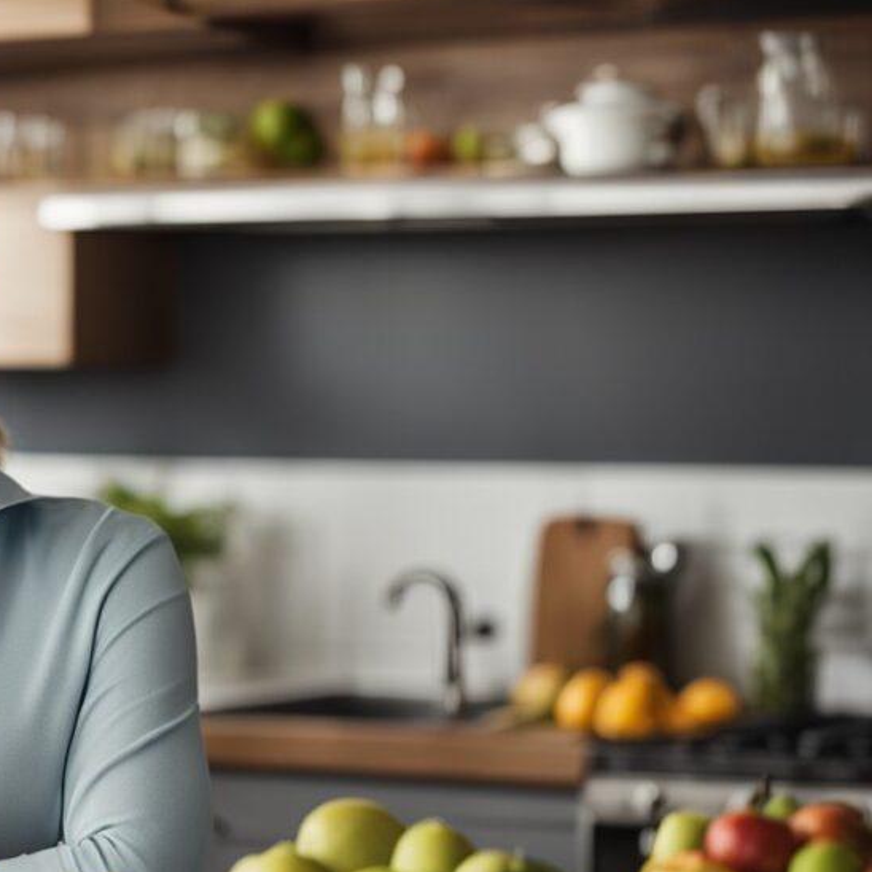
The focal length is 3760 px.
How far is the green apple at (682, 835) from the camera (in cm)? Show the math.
Opposite edges: (647, 857), (710, 817)
Actual size ≈ 4.2 cm
Apparent size = √((710 − 647)² + (857 − 817)²) = 75 px
Depth = focal length × actual size ÷ apparent size = 3760 × 4.2 ÷ 75 = 210.6 cm
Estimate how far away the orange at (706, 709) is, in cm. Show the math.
Opposite edges: (671, 709), (741, 709)
Actual size ≈ 7.8 cm
Apparent size = 741 − 671 = 70 px
Depth = focal length × actual size ÷ apparent size = 3760 × 7.8 ÷ 70 = 419.0 cm
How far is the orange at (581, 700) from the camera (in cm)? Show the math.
Opposite edges: (591, 668), (568, 730)
Actual size ≈ 7.3 cm
Apparent size = √((591 − 568)² + (730 − 668)²) = 66 px
Depth = focal length × actual size ÷ apparent size = 3760 × 7.3 ÷ 66 = 415.9 cm
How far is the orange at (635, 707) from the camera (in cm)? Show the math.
Opposite edges: (594, 704), (668, 704)
Actual size ≈ 8.0 cm
Apparent size = 668 − 594 = 74 px
Depth = focal length × actual size ÷ apparent size = 3760 × 8.0 ÷ 74 = 406.5 cm
